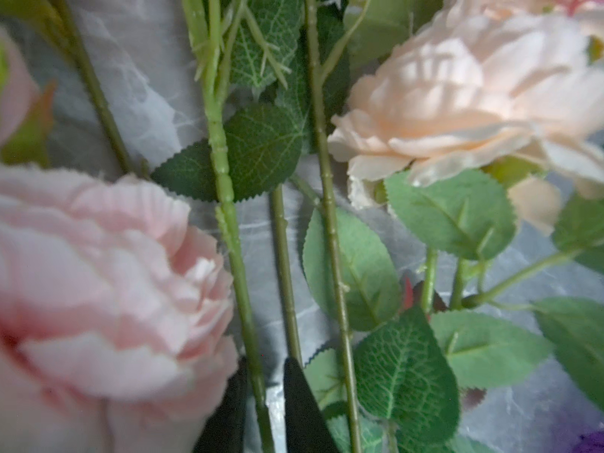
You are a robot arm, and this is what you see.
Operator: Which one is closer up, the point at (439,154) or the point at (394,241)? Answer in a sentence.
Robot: Between the point at (439,154) and the point at (394,241), the one that comes first in depth is the point at (439,154).
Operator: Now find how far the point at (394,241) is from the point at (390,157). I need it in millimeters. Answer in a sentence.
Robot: The segment joining the point at (390,157) and the point at (394,241) has a length of 59 millimeters.
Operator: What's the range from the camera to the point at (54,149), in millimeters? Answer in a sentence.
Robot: The camera sees the point at (54,149) at a depth of 73 millimeters.
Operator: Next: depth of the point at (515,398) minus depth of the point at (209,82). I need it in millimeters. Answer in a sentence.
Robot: Compared with the point at (209,82), the point at (515,398) is farther from the lens by 77 millimeters.
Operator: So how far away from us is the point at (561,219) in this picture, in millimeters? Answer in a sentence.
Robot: From the viewpoint of this photo, the point at (561,219) is 89 millimeters away.
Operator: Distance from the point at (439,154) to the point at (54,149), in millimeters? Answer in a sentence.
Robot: In the real scene, the point at (54,149) and the point at (439,154) are separated by 119 millimeters, point to point.
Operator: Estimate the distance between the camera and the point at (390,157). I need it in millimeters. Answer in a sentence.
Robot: In this image, the depth of the point at (390,157) is roughly 83 millimeters.
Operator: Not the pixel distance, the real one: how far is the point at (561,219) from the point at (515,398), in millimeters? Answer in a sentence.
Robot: The distance separating the point at (561,219) and the point at (515,398) is roughly 126 millimeters.
